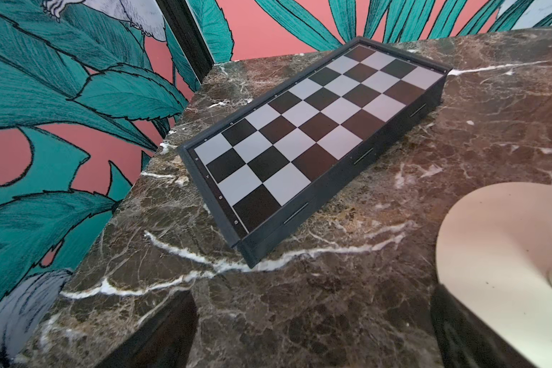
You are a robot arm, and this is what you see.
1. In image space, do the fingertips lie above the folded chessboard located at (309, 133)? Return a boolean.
false
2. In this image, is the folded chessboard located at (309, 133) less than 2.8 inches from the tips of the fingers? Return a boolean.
false
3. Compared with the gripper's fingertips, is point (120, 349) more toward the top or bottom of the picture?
bottom
